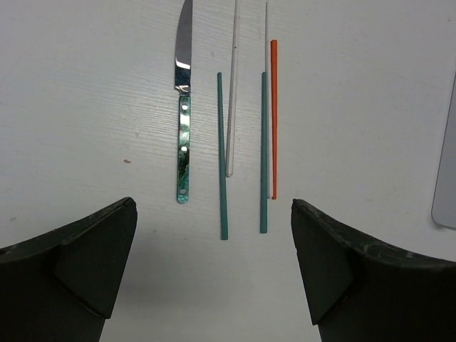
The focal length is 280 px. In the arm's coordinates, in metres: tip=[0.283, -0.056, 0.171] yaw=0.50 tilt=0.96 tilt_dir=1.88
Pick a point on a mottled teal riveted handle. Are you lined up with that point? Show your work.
Mottled teal riveted handle: at (184, 100)
Spot straight below the gripper: (179, 196)
Gap right in the image ≈ 0.002 m
Gap up in the image ≈ 0.104 m
Image right, in the arm's axes = (cos(yaw), sin(yaw)) = (cos(0.50), sin(0.50)) = (0.878, 0.479)
Image up, in the arm's axes = (-sin(yaw), cos(yaw)) = (-0.479, 0.878)
Move = gap right · image right + gap up · image up = 0.002 · (0.878, 0.479) + 0.104 · (-0.479, 0.878) = (-0.048, 0.092) m
New position = tip + move = (0.283, -0.056) + (-0.048, 0.092) = (0.235, 0.036) m
Length of the move = √((-0.048)² + 0.092²) = 0.104 m
Lined up (within 0.02 m)? 0.104 ≥ 0.02, so no
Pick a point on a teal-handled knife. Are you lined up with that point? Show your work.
Teal-handled knife: at (182, 75)
Spot straight below the gripper: (179, 196)
Gap right in the image ≈ 0.000 m
Gap up in the image ≈ 0.132 m
Image right, in the arm's axes = (cos(yaw), sin(yaw)) = (cos(0.50), sin(0.50)) = (0.878, 0.479)
Image up, in the arm's axes = (-sin(yaw), cos(yaw)) = (-0.479, 0.878)
Move = gap right · image right + gap up · image up = 0.000 · (0.878, 0.479) + 0.132 · (-0.479, 0.878) = (-0.063, 0.116) m
New position = tip + move = (0.283, -0.056) + (-0.063, 0.116) = (0.220, 0.060) m
Length of the move = √((-0.063)² + 0.116²) = 0.132 m
Lined up (within 0.02 m)? 0.132 ≥ 0.02, so no
